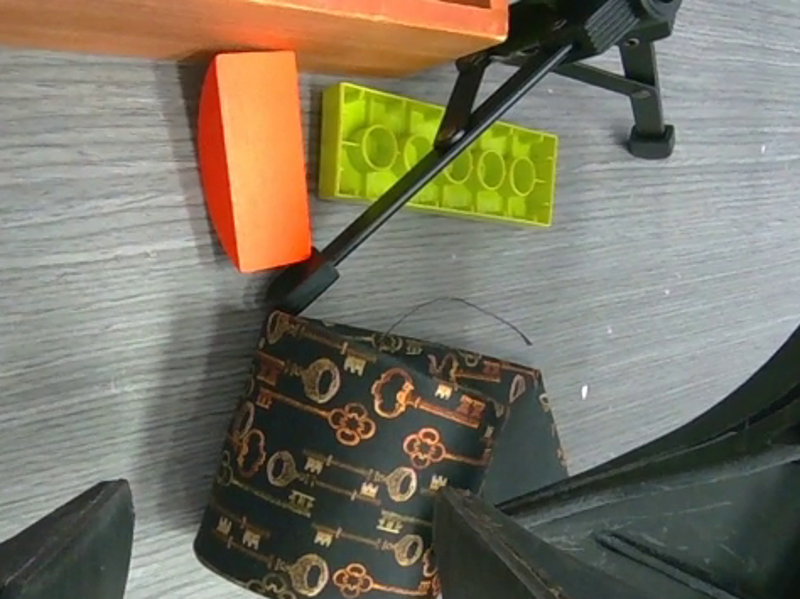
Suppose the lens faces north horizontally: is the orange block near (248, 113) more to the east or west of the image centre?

West.

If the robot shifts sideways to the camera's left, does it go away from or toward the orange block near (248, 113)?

Toward.

